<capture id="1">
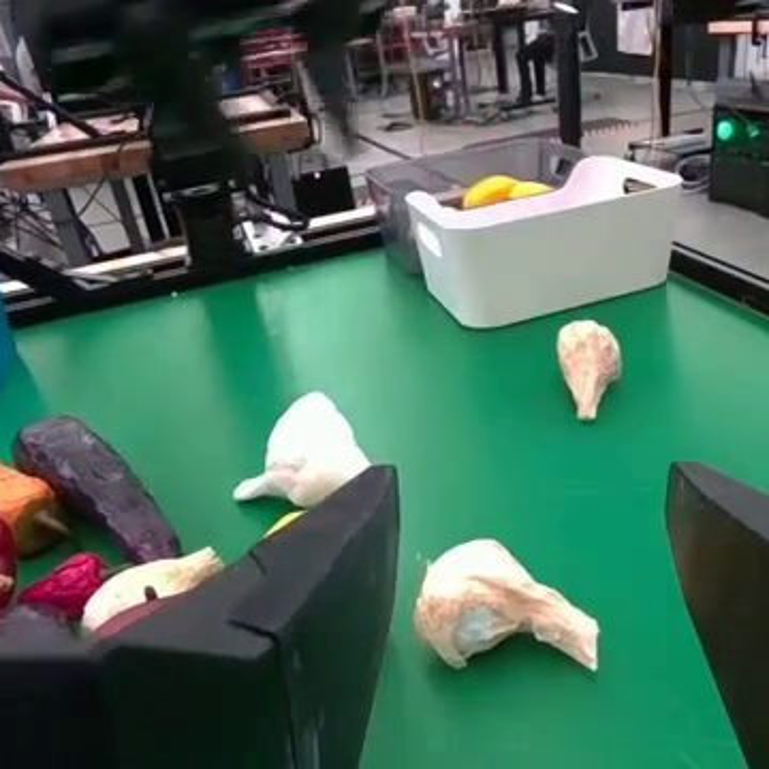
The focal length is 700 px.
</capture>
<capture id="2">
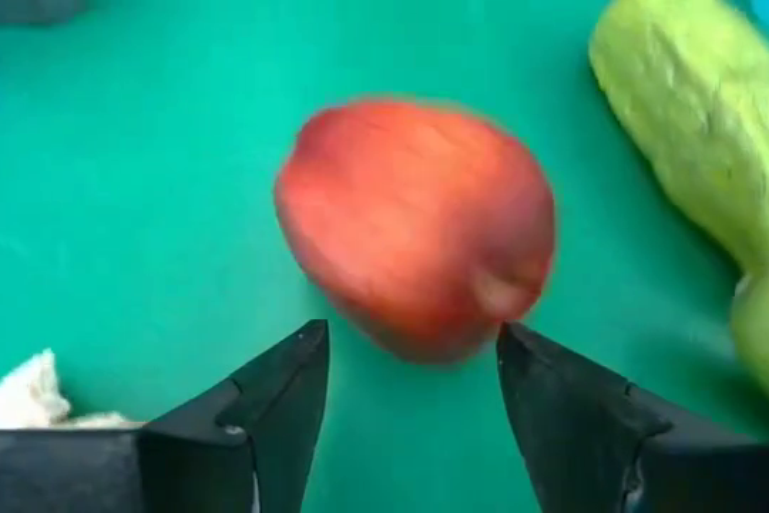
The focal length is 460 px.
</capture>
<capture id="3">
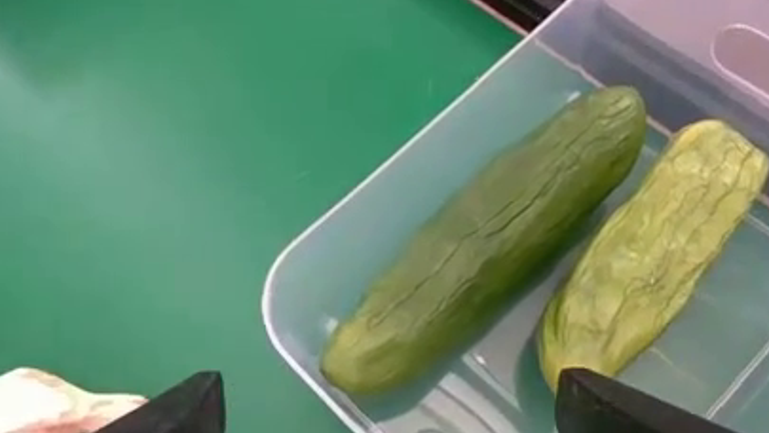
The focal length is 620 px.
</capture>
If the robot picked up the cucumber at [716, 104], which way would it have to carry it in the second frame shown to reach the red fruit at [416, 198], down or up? down
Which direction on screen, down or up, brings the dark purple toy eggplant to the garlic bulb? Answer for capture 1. down
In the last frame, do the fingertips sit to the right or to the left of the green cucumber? left
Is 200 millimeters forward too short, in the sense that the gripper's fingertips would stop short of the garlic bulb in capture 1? No.
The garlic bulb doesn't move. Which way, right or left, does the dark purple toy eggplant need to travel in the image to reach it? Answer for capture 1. right
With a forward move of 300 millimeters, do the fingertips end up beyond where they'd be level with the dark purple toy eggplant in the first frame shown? Yes.
